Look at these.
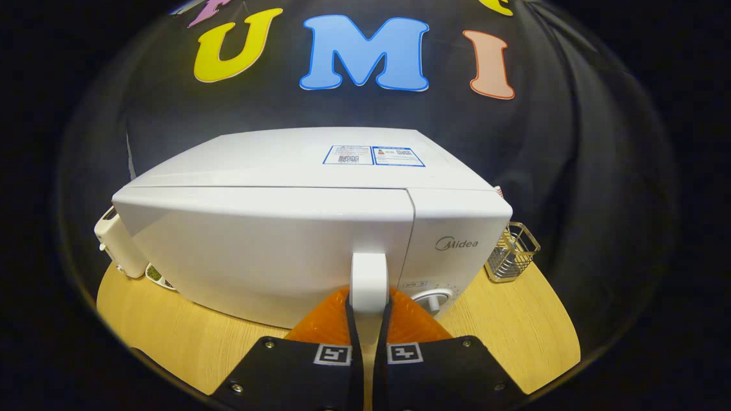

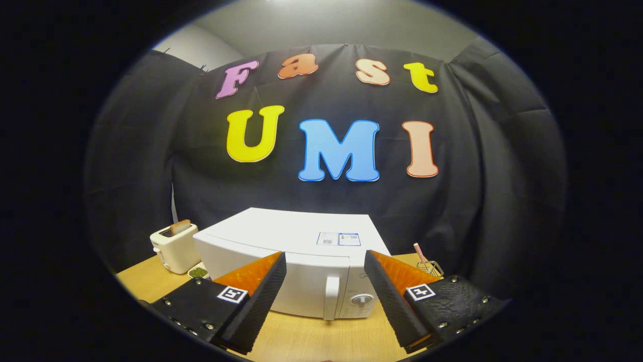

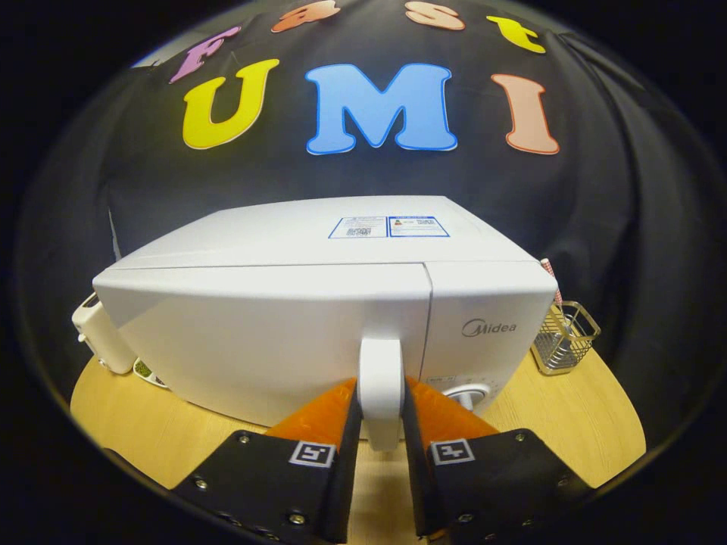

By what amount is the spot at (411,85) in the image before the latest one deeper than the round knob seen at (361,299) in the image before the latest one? Approx. 42.3 cm.
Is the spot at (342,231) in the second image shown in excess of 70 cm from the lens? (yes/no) No.
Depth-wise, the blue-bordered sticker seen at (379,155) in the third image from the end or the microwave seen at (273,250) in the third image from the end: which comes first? The microwave.
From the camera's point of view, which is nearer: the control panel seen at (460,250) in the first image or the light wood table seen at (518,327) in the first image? The control panel.
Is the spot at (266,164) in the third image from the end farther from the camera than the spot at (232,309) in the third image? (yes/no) Yes.
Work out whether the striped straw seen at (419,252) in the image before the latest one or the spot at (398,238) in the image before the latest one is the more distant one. The spot at (398,238) in the image before the latest one.
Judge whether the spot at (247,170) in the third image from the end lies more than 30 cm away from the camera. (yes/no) No.
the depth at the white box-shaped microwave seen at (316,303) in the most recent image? Approx. 10.7 cm.
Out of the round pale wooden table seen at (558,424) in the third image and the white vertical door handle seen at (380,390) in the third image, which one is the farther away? The round pale wooden table.
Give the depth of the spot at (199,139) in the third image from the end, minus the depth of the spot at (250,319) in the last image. 37.4 cm.
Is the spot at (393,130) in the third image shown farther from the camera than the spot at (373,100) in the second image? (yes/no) No.
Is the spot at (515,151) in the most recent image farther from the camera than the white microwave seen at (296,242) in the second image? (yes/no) Yes.
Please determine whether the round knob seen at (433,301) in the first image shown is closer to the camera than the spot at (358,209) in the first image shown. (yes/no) No.
